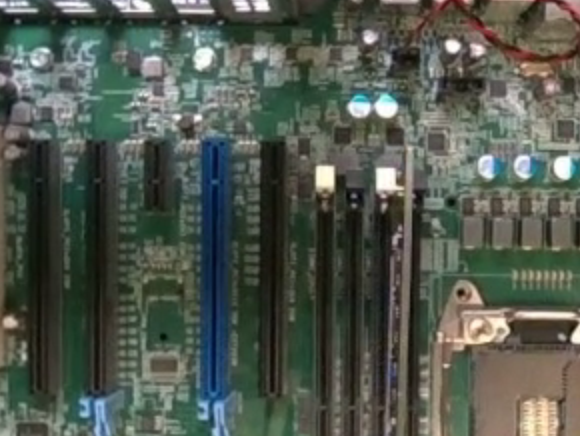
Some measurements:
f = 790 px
| the processor socket at (537, 419) camera depth (mm) | 276 |
| sensor-to-spot at (439, 395) distance (mm) | 279 |
| the spot at (361, 323) observed depth (mm) | 280 |
| lens-to-spot at (297, 203) distance (mm) | 284 |
| the spot at (565, 211) / the processor socket at (537, 419) distance (mm) | 76 |
| real distance the spot at (361, 323) to the spot at (439, 395) (mm) | 38 |
